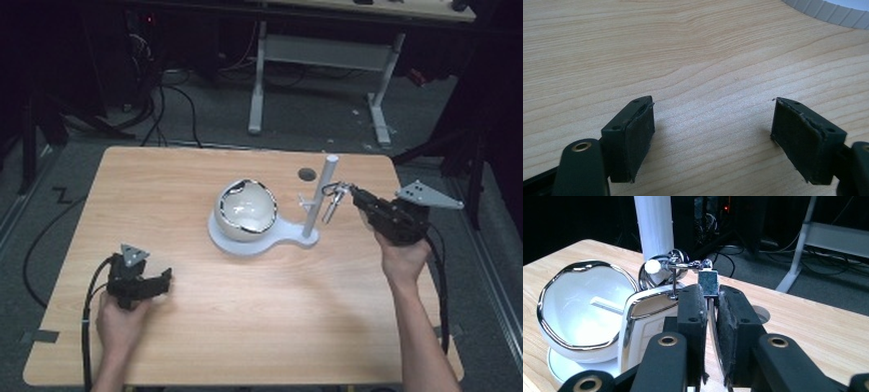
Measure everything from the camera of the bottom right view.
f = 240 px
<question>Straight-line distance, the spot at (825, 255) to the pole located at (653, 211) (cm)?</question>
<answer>208.0 cm.</answer>
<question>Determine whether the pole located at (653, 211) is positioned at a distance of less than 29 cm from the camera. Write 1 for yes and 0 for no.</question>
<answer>1</answer>
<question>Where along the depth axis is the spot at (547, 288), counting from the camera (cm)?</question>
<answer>29.1 cm.</answer>
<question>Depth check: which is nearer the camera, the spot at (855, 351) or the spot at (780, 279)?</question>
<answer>The spot at (855, 351).</answer>
